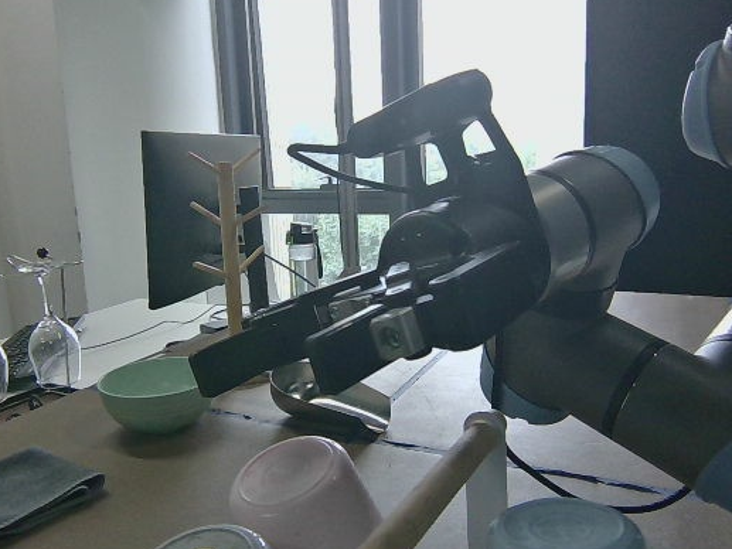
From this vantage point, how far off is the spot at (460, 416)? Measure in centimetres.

Looks like 75 cm.

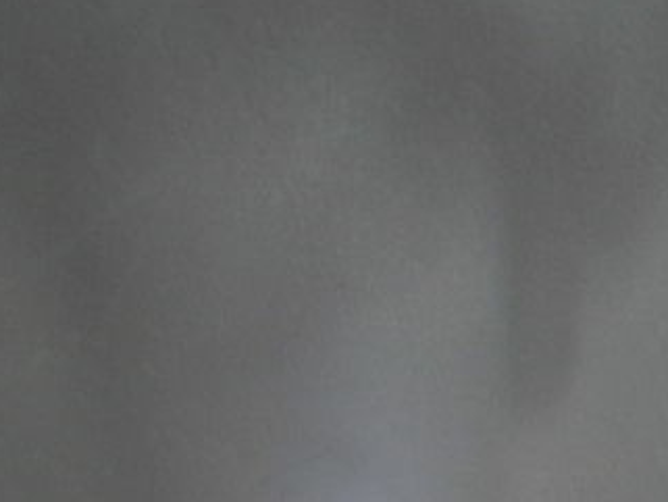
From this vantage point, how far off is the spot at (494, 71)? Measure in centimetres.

Looks like 13 cm.

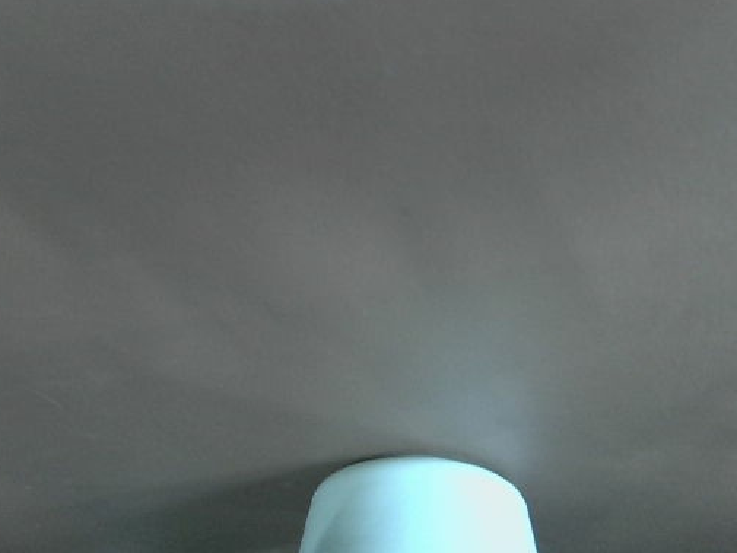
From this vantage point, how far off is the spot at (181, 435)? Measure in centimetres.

Looks like 17 cm.

